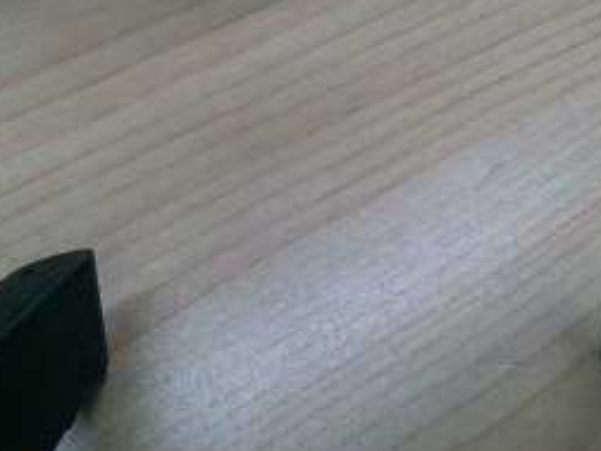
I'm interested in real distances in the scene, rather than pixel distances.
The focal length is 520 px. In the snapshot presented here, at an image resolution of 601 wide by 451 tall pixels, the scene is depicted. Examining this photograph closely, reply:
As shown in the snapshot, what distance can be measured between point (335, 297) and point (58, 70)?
0.114 meters

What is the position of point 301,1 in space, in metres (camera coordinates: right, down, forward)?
(0.000, -0.077, 0.178)

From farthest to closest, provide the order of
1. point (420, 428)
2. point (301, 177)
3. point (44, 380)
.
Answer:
point (301, 177)
point (420, 428)
point (44, 380)

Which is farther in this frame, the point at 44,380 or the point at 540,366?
the point at 540,366

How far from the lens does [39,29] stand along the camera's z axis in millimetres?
173

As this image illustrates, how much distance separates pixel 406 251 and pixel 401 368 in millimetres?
30

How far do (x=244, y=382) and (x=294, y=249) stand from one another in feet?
0.118

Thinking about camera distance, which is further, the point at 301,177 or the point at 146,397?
the point at 301,177

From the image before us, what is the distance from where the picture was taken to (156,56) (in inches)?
6.57

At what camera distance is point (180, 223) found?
0.138m

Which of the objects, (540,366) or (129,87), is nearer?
(540,366)

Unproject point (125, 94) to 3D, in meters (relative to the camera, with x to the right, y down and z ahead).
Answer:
(-0.054, -0.040, 0.159)

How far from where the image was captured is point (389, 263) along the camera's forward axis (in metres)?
0.132

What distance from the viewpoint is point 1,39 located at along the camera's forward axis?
171 mm

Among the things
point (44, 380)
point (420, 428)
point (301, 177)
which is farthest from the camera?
point (301, 177)

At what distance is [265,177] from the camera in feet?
0.475

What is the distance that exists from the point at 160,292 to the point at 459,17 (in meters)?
0.131

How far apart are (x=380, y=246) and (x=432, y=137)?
0.130 feet

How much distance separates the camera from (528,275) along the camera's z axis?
13.1 centimetres

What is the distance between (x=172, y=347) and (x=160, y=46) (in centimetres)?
10.0

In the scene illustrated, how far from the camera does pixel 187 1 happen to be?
17.9cm

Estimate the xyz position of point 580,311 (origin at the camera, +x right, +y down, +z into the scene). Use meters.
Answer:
(0.069, 0.021, 0.126)

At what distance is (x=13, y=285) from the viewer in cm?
7.9
